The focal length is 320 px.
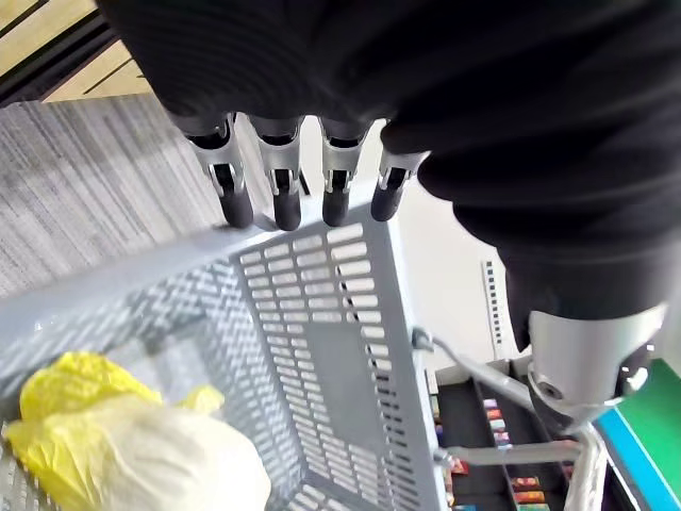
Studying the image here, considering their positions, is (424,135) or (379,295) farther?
(379,295)

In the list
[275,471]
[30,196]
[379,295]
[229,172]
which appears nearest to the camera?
[229,172]

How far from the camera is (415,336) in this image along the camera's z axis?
248mm

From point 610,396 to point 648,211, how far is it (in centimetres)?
10.7

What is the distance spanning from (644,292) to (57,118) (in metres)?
1.075

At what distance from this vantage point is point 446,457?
0.272m

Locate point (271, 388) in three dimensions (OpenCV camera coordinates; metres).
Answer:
(-0.087, 0.135, 0.360)

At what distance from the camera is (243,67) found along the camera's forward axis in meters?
0.068

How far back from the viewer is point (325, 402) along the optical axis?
1.090 ft

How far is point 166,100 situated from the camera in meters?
0.085

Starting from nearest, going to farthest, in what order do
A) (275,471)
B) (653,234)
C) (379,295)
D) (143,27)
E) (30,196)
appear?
(143,27), (653,234), (379,295), (275,471), (30,196)

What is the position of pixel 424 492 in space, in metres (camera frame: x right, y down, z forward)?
(0.066, 0.201, 0.288)

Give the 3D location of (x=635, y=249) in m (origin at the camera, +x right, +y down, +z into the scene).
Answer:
(0.081, -0.005, 0.091)

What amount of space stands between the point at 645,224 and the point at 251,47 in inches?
4.23

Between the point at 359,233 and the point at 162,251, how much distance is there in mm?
124

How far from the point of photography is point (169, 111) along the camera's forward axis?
0.092m

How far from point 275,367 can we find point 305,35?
347 mm

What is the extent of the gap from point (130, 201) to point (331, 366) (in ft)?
2.896

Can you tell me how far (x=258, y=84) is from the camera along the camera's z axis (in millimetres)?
73

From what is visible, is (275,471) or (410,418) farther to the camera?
(275,471)

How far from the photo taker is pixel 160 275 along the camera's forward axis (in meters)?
0.146

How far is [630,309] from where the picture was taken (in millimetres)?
113
